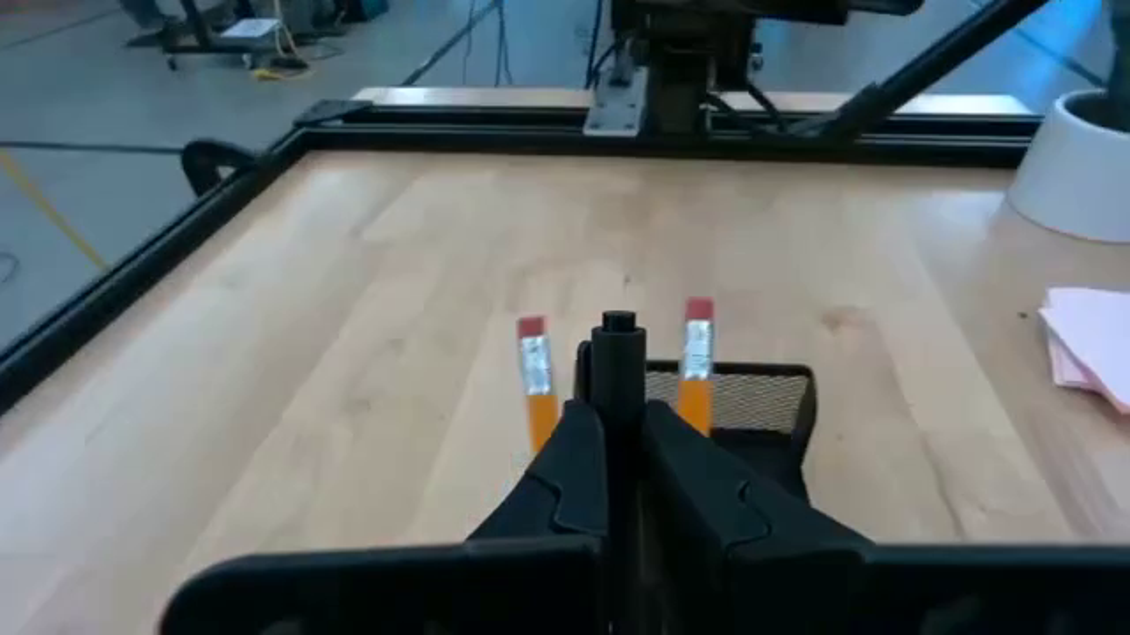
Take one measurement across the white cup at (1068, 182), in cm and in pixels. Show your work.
True size: about 10.0 cm
Endpoints: (1068, 94), (1068, 233)
Size in pixels = 233 - 94 = 139 px
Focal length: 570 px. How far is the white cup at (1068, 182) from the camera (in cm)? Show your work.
Depth = focal length * true size / size in pixels = 570 * 10.0 / 139 = 41.0 cm
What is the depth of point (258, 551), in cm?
24.8
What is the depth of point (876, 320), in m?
0.344
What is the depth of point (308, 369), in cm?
33.4
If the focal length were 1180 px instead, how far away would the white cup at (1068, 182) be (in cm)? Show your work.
Depth = focal length * true size / size in pixels = 1180 * 10.0 / 139 = 84.9 cm
